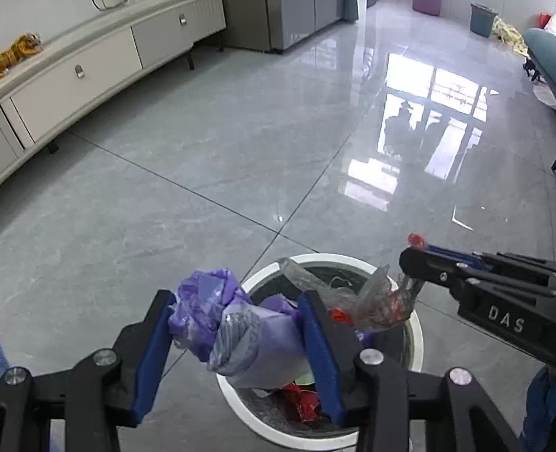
### How far is the spot at (118, 228) away from the spot at (158, 4) in centimetres? A rough figure will do.
100

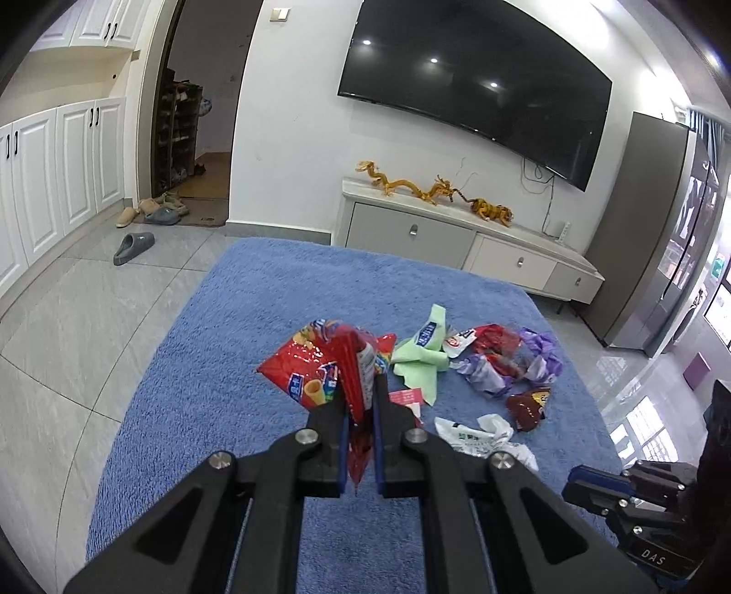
### How far is the spot at (135, 255) away from the spot at (324, 213) in centimetres? A rough figure will do.
105

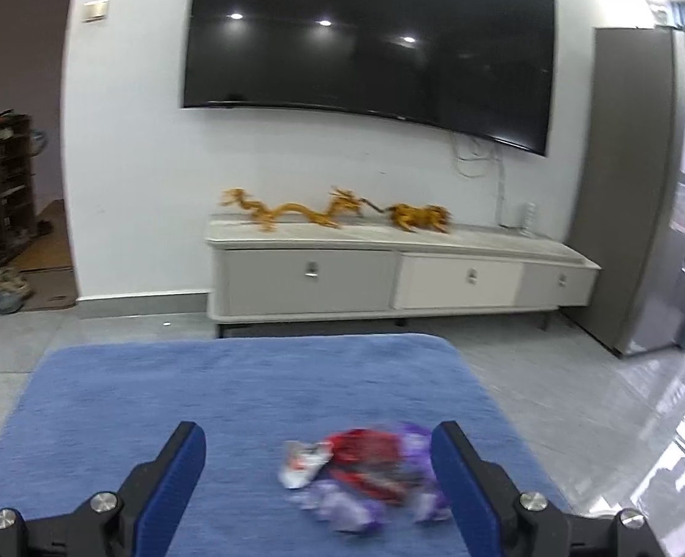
### How far is the spot at (378, 178) away from the spot at (170, 473) in centimetres? A rough figure will do.
145

